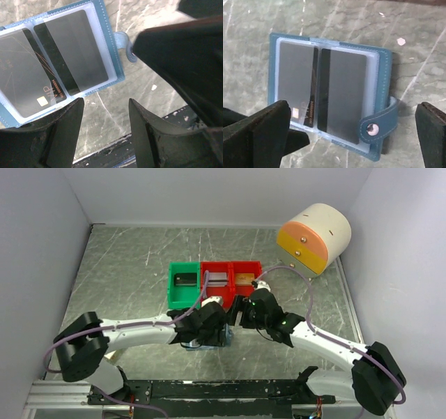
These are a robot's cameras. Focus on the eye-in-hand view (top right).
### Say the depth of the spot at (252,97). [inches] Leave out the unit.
13.9

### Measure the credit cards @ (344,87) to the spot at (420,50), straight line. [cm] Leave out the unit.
7.9

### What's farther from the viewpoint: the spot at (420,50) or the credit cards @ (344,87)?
credit cards @ (344,87)

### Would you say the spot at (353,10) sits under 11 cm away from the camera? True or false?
false

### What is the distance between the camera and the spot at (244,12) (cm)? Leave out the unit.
33.8

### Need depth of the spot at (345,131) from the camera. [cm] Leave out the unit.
25.2

